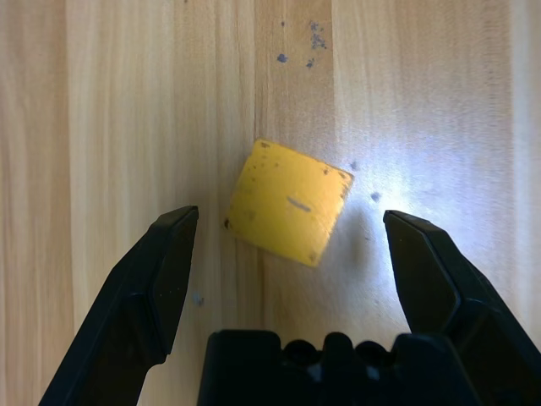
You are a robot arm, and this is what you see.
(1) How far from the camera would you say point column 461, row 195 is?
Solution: Around 15 cm
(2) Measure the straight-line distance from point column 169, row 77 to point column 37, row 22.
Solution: Around 8 cm
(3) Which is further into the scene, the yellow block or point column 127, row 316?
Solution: The yellow block
